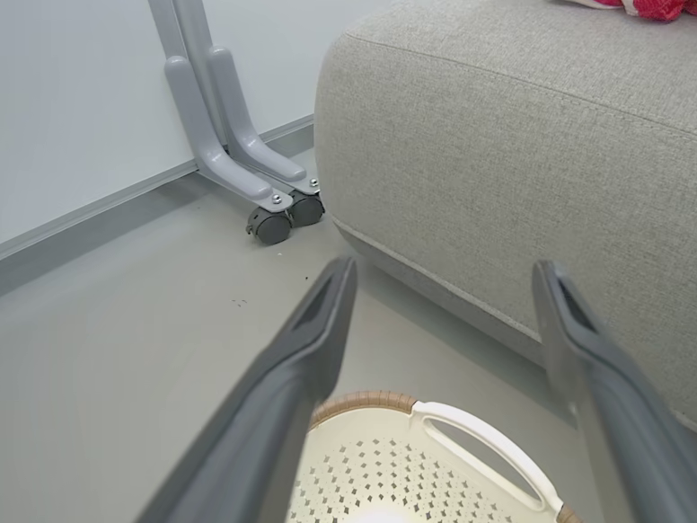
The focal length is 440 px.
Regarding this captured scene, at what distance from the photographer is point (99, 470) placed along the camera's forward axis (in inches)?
18.35

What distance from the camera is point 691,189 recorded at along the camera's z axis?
24.0 centimetres

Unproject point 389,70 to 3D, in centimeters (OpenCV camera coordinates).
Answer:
(3.7, -17.2, 38.9)

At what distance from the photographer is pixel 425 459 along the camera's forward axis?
33.6 cm

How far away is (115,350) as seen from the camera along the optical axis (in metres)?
0.574

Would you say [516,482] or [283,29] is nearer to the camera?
[516,482]

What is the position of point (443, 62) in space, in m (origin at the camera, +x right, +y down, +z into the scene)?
(0.079, -0.167, 0.356)

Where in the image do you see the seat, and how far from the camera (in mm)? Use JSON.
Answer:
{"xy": [620, 174], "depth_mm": 267}

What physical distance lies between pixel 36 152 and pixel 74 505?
0.416 meters

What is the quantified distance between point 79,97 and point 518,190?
572 mm

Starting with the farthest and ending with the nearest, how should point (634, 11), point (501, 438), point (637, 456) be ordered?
point (634, 11) → point (501, 438) → point (637, 456)

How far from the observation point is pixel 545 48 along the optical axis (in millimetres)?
317

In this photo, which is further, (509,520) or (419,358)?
(419,358)

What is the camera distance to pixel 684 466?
5.3 cm

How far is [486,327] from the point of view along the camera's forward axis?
0.448m

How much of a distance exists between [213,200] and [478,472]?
0.637m

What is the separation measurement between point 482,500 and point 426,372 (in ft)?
0.661

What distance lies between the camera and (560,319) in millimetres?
84
